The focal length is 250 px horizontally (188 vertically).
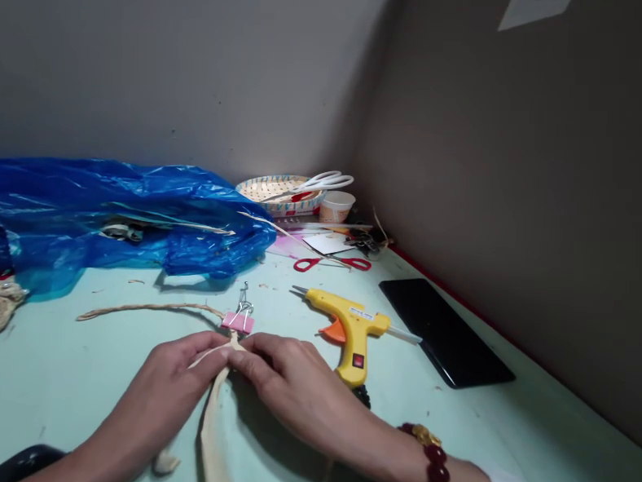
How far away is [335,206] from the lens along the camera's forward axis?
1.596ft

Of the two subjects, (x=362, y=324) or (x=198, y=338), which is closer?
(x=198, y=338)

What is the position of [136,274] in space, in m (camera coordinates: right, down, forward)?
(-0.260, 0.064, 0.331)

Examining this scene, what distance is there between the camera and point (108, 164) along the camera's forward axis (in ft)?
1.031

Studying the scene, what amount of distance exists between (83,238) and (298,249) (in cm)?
32.7

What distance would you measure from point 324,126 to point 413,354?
0.528m

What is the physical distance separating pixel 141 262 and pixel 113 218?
0.378 ft

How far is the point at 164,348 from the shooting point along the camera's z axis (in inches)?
7.90

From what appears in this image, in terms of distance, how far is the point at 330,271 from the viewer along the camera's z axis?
15.97 inches

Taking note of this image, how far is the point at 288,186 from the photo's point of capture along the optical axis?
21.27 inches

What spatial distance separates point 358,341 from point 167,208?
386 mm

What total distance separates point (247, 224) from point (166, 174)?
166mm

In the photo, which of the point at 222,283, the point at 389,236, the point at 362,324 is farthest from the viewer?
the point at 389,236

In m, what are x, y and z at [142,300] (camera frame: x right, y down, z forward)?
(-0.224, 0.099, 0.299)

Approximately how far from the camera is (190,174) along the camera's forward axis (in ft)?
1.262

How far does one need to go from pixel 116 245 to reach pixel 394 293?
416 millimetres

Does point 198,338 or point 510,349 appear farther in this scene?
point 510,349

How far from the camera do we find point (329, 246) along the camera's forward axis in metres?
0.459

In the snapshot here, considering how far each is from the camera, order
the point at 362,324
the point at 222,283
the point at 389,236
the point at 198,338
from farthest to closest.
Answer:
the point at 389,236, the point at 222,283, the point at 362,324, the point at 198,338

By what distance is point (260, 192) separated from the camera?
1.687ft

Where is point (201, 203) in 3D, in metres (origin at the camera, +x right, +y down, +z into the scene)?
(-0.212, -0.089, 0.420)

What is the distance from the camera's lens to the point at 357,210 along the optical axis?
56.3 centimetres
